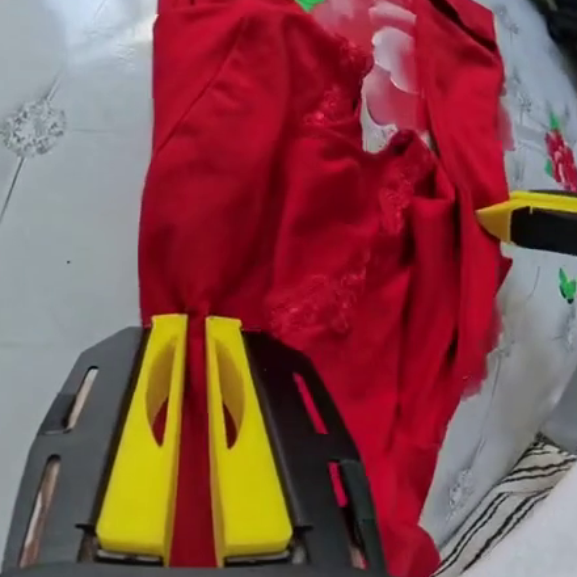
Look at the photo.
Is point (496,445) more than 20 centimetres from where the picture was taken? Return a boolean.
True
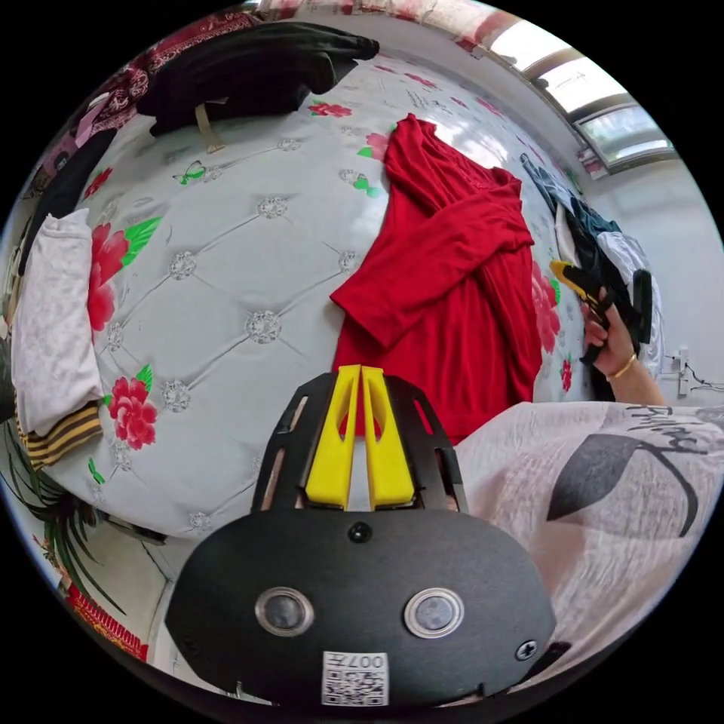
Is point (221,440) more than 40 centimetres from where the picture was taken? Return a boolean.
False
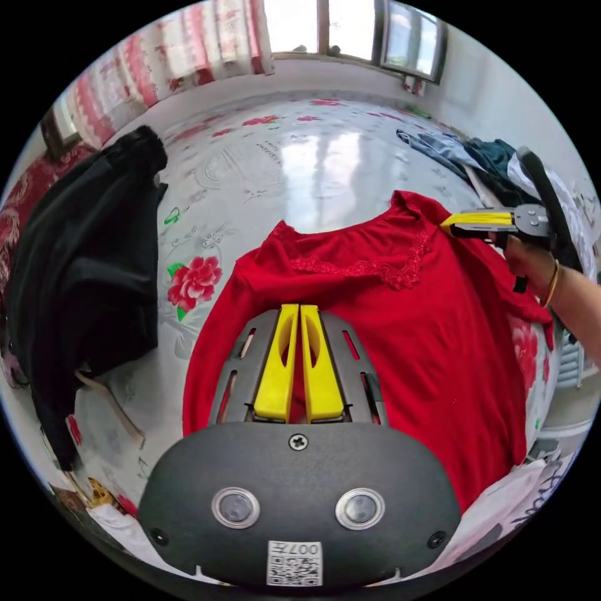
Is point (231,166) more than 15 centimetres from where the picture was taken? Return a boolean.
True
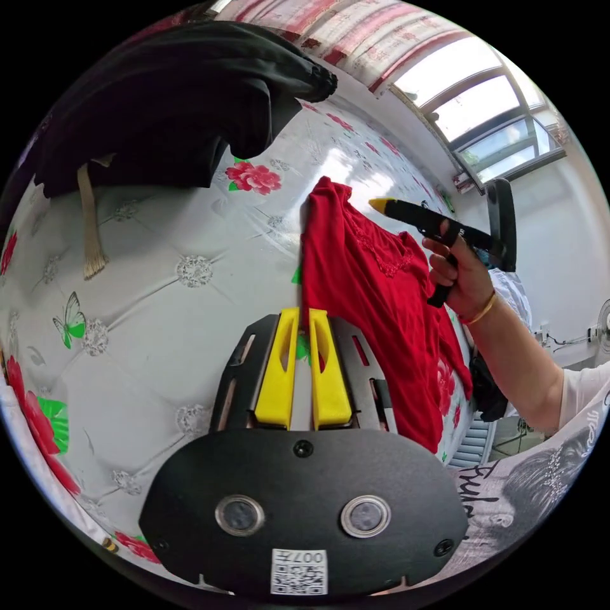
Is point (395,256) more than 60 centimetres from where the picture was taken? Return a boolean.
False
